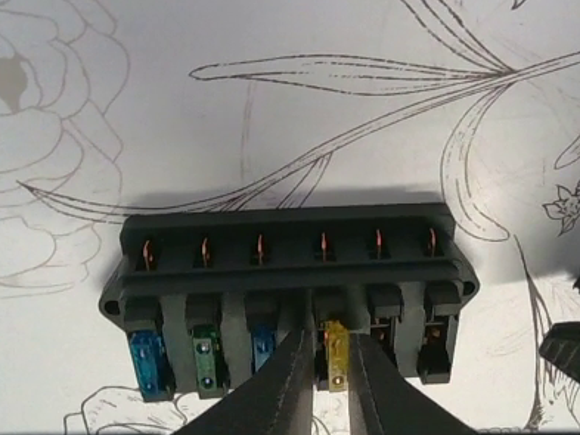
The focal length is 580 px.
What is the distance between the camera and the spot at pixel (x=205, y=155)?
about 16.0 centimeters
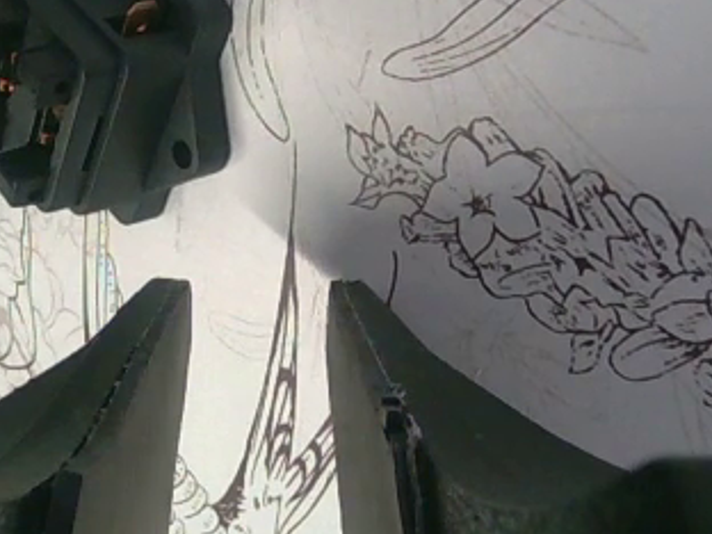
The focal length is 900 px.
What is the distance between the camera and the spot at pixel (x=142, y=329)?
about 11.3 centimeters
